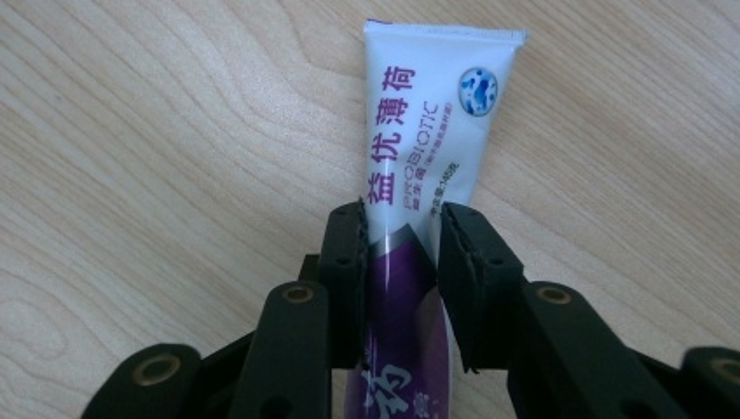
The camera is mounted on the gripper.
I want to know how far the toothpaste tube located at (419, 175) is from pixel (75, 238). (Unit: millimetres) 110
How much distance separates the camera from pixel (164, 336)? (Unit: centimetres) 11.7
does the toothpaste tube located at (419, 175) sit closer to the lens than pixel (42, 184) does yes
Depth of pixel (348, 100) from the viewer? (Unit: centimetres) 12.6
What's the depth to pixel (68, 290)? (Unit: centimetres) 11.8
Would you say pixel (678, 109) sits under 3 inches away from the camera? no
